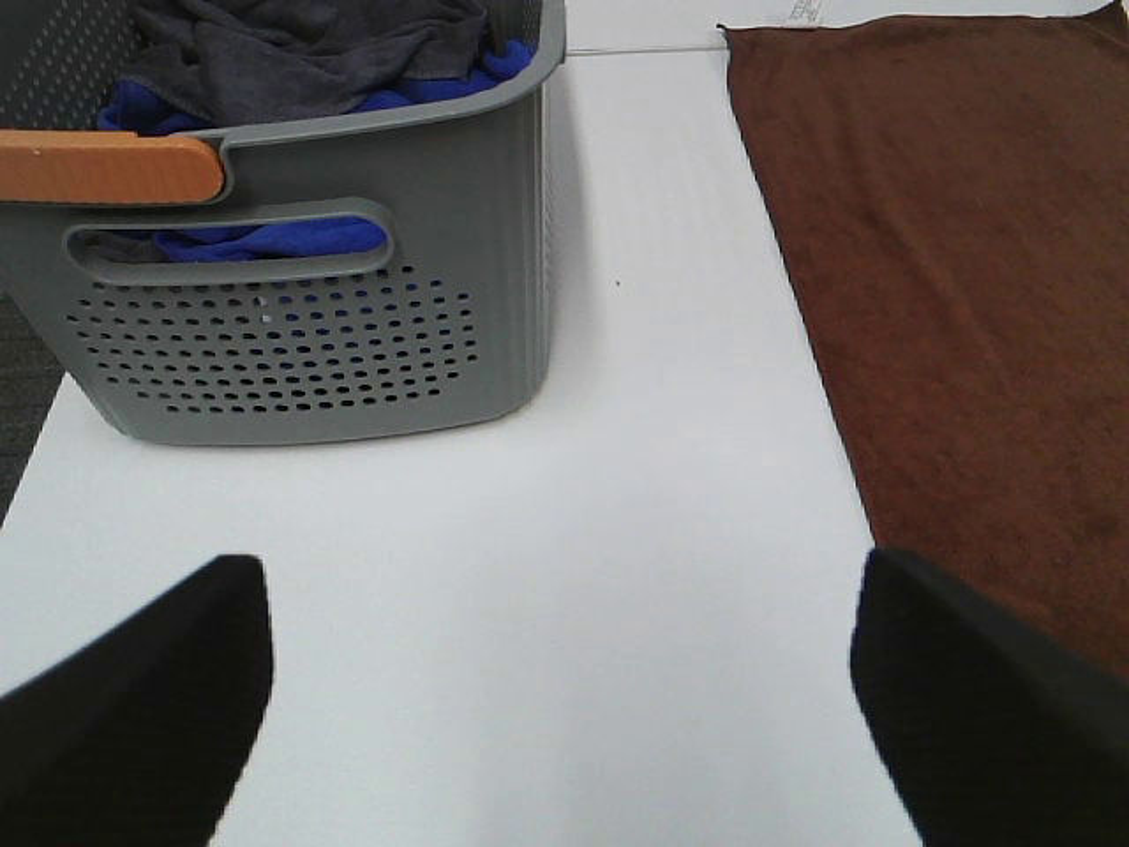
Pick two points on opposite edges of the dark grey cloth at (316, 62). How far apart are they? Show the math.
Physical size ~ 20.3 cm
Opposite edges: (134, 62), (471, 62)
Size in the image = 471 - 134 = 337 px
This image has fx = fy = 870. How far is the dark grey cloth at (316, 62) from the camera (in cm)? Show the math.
Distance from the camera = focal length * physical size / size in the image = 870 * 20.3 / 337 = 52.4 cm
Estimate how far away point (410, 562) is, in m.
0.41
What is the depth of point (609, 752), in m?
0.35
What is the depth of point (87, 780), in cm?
7.6
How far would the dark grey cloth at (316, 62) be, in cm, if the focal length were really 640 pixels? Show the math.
Distance from the camera = focal length * physical size / size in the image = 640 * 20.3 / 337 = 38.6 cm
